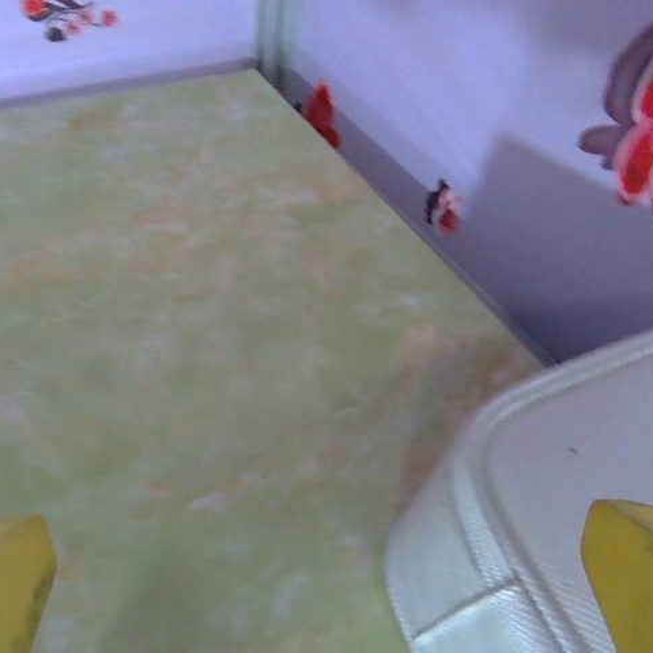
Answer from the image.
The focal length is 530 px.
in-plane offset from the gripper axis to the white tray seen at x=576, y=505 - right by 8 cm, down by 4 cm
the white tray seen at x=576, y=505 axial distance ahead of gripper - 5 cm
